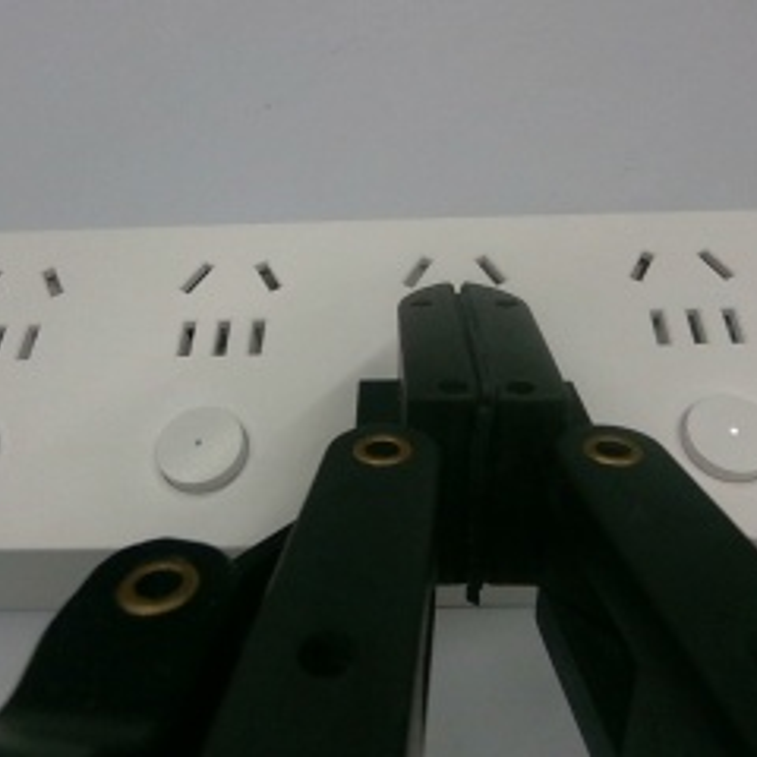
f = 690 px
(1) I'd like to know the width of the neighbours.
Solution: 1.4 cm
